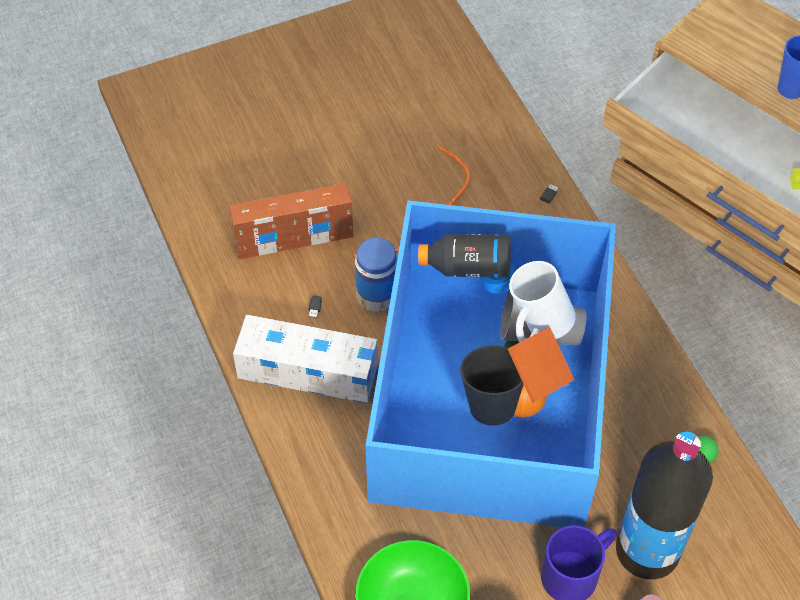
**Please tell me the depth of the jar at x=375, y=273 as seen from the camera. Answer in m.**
2.04 m, roughly.

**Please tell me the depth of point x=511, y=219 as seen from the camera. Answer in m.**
2.02 m, roughly.

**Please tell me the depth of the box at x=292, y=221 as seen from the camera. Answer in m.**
2.13 m, roughly.

